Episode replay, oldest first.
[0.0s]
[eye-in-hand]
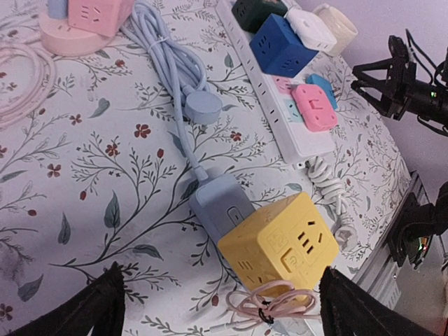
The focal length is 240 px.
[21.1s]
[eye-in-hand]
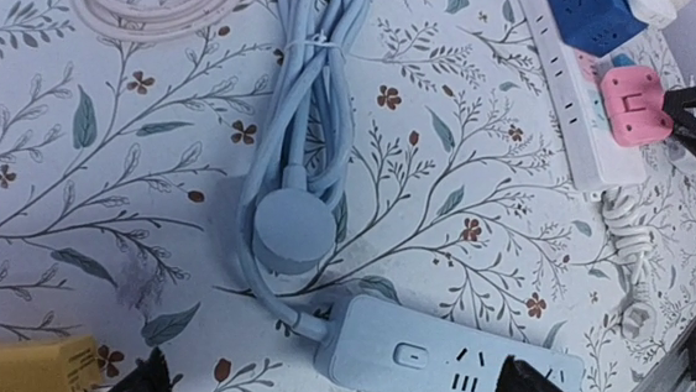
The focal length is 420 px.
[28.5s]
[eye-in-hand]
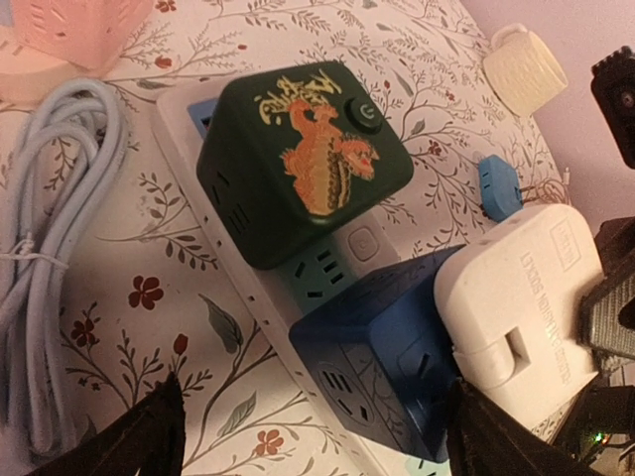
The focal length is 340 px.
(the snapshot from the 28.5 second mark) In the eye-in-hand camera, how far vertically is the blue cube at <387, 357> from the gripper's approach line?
1.7 cm up
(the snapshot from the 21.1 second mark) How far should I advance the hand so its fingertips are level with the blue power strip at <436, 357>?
6.9 cm
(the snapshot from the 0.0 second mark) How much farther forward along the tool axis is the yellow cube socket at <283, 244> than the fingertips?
4.5 cm
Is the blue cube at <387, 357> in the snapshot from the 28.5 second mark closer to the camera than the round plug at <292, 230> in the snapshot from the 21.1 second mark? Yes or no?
yes
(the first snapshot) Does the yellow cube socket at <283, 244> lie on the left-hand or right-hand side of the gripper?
right
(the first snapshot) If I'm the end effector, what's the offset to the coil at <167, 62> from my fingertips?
6.3 cm left / 8.4 cm up / 21.2 cm forward
